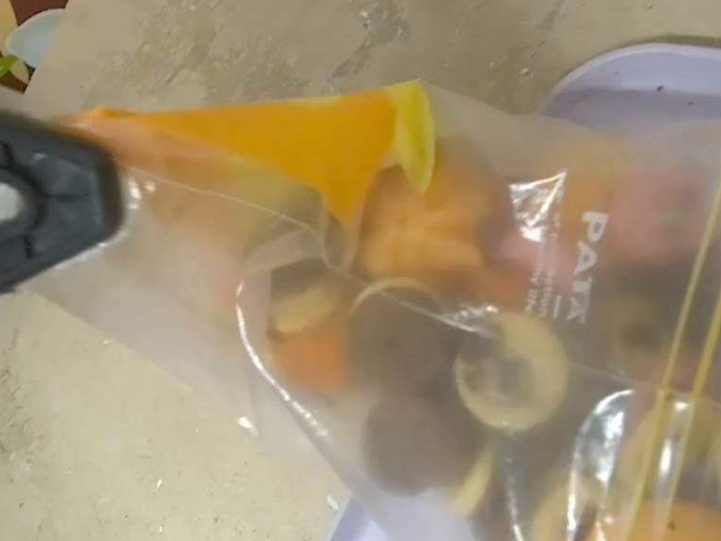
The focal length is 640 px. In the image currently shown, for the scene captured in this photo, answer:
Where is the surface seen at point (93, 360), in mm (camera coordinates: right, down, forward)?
(-155, 49, 359)

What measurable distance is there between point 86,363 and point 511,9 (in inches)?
11.04

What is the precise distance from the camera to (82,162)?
108mm

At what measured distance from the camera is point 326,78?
0.32 metres

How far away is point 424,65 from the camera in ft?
0.95

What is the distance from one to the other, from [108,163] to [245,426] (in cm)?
18.0

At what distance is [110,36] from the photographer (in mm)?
471

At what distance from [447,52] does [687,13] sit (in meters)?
0.09

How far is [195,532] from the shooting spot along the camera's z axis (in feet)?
0.90

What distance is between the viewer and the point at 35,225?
11.0 cm

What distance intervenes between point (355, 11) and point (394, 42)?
36mm

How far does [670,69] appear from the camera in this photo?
221mm

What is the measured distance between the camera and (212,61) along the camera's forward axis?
1.263 ft

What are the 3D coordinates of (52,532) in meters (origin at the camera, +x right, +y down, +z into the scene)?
(-0.168, 0.134, 0.330)

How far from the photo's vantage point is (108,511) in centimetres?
31.0

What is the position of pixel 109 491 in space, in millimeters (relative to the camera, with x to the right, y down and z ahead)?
(-130, 106, 315)
